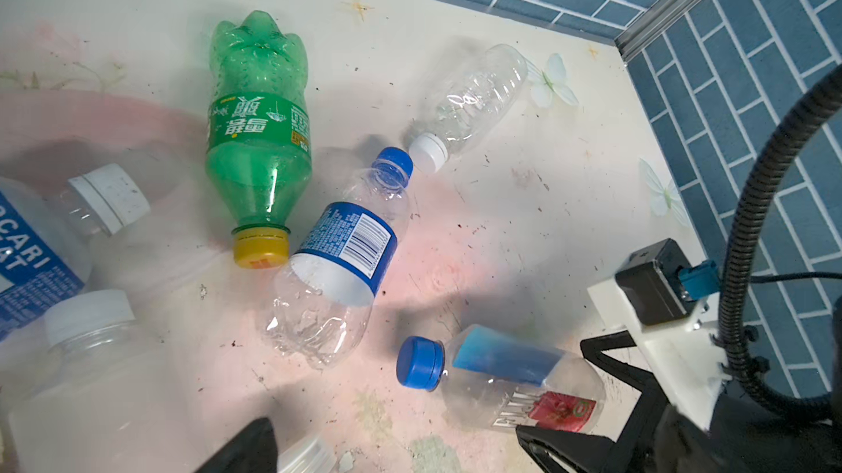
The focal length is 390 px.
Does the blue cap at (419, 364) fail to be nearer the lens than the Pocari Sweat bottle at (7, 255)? Yes
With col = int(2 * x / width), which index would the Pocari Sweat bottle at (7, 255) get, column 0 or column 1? Column 0
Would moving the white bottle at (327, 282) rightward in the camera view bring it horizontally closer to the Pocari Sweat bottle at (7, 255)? No
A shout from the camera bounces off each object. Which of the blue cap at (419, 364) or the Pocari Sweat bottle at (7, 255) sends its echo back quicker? The Pocari Sweat bottle
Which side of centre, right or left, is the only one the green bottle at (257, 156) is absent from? Right
